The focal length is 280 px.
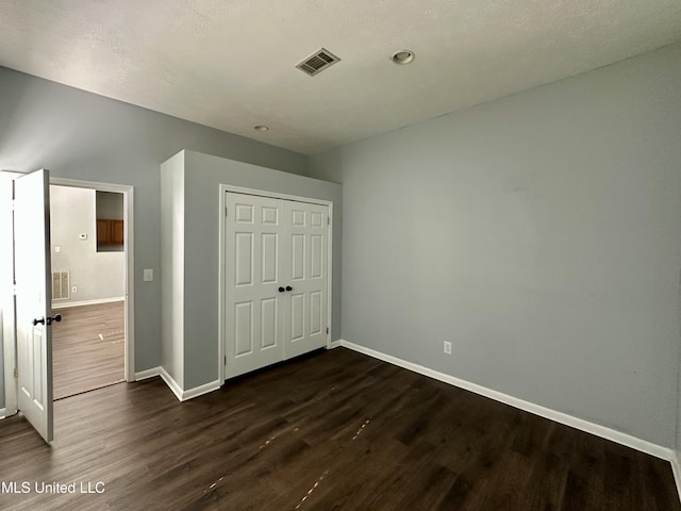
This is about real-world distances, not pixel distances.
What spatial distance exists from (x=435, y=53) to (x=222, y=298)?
2.87 m

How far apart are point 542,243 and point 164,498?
3.30m

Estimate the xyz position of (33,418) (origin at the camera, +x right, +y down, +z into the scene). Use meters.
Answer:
(-2.41, 1.28, 2.24)

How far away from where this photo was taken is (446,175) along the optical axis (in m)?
3.08

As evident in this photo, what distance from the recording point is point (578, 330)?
2.35 m

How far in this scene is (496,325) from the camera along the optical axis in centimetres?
277

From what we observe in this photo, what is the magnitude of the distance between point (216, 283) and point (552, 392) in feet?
10.7

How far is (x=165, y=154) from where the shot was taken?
318 centimetres

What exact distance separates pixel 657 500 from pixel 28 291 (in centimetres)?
454

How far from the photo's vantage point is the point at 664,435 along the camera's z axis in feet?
6.62

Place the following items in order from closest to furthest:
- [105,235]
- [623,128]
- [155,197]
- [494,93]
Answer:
[623,128]
[494,93]
[155,197]
[105,235]

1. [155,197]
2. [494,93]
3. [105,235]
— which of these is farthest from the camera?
[105,235]

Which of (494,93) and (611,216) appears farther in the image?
(494,93)

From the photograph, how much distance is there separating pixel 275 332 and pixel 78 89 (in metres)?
3.08

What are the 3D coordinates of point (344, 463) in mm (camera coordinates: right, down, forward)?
(25, 1420, 1944)

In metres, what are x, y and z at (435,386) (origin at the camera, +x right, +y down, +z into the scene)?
(1.00, 1.39, 3.00)

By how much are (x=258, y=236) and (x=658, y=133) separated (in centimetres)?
347

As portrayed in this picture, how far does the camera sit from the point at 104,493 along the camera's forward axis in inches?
66.2

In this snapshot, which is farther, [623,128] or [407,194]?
[407,194]

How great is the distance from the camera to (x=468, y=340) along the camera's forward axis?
295 centimetres

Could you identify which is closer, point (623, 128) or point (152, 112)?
point (623, 128)

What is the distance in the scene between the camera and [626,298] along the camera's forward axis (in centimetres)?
215

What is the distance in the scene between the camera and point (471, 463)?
6.43ft
